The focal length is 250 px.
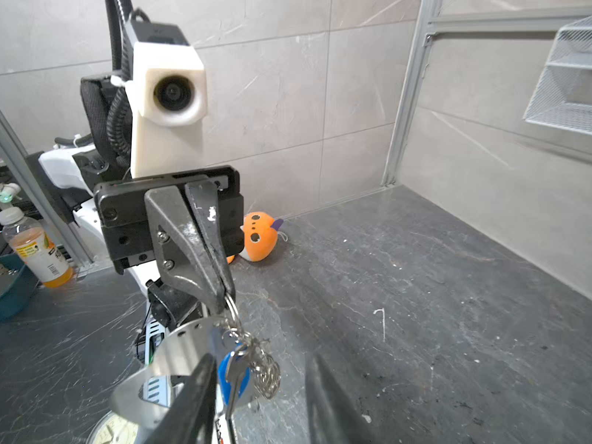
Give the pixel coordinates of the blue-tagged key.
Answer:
(235, 374)

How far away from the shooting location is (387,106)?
830 millimetres

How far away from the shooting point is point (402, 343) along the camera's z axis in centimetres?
48.3

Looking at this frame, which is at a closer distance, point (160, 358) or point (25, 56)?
point (160, 358)

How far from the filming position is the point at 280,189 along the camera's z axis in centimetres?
81.0

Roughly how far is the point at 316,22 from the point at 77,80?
546mm

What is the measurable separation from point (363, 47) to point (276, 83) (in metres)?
0.257

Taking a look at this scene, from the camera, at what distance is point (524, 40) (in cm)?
59.0

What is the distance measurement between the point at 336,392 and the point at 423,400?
445mm

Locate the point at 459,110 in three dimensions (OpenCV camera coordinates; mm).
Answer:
(425, -278, 729)

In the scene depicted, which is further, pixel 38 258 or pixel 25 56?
pixel 38 258

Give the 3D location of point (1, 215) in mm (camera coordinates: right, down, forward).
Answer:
(-622, -13, 442)

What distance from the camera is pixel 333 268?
61.8cm

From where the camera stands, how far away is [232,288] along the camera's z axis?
0.416 ft

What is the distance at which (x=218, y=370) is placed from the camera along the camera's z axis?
112 mm

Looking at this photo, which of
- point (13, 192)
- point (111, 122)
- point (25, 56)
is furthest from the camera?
point (13, 192)

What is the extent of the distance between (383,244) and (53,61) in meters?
0.818

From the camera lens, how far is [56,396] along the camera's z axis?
37.6cm
